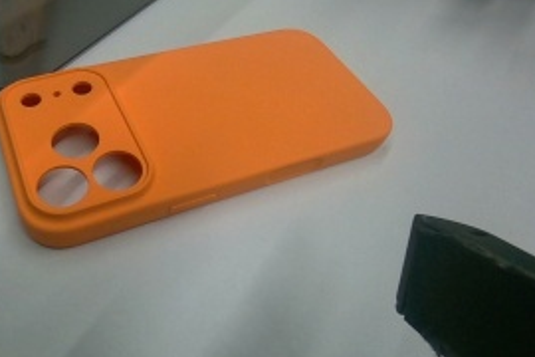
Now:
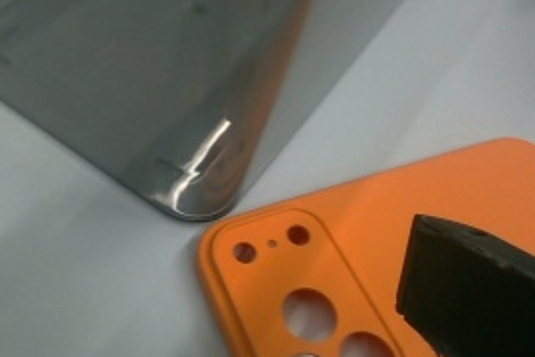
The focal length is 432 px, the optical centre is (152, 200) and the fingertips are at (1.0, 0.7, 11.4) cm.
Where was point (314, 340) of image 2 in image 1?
[77, 160]
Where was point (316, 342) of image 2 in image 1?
[76, 159]
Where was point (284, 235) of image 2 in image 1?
[69, 88]
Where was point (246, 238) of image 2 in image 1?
[34, 90]
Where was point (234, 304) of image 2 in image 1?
[11, 135]
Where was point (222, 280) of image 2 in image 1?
[5, 120]
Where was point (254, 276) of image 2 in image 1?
[34, 116]
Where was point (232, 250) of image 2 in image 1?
[20, 99]
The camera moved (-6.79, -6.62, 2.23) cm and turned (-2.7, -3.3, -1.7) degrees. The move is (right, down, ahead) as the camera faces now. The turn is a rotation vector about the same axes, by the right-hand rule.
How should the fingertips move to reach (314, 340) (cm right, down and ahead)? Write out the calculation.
In image 1: (77, 160)
Lens distortion: small
With the camera's turn undone = (77, 160) rotated by (2.7, 3.3, 1.7) degrees = (104, 138)
Shift in x = 104 - 314 = -210 px
Pixels from centre = 104 - 152 = -48 px
Depth = (focal length × move right - pixels from centre × move ahead) / shift = (432 × (-6.79) - (-48) × 2.23) / (-210) = (-2933.28 - (-107.04)) / (-210) = -2826.24 / (-210) = 13.5 cm
Right of the camera = (x - centre x) × depth / focal length = (314 - 152) × 13.5 / 432 = 5.1 cm
Down from the camera = (y - centre y) × depth / focal length = (340 - 200) × 13.5 / 432 = 4.4 cm
From the fingertips = (right, down, depth) - fingertips = (5.1, 4.4, 13.5) - (1.0, 0.7, 11.4) = (4.1, 3.7, 2.1) cm
Would closing now pinch that exact spot? no
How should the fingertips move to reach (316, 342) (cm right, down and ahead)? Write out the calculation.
In image 1: (76, 159)
Lens distortion: small
With the camera's turn undone = (76, 159) rotated by (2.7, 3.3, 1.7) degrees = (103, 137)
Shift in x = 103 - 316 = -213 px
Pixels from centre = 103 - 152 = -49 px
Depth = (focal length × move right - pixels from centre × move ahead) / shift = (432 × (-6.79) - (-49) × 2.23) / (-213) = (-2933.28 - (-109.27)) / (-213) = -2824.01 / (-213) = 13.3 cm
Right of the camera = (x - centre x) × depth / focal length = (316 - 152) × 13.3 / 432 = 5.0 cm
Down from the camera = (y - centre y) × depth / focal length = (342 - 200) × 13.3 / 432 = 4.4 cm
From the fingertips = (right, down, depth) - fingertips = (5.0, 4.4, 13.3) - (1.0, 0.7, 11.4) = (4.0, 3.7, 1.9) cm
Would closing now pinch that exact spot? no
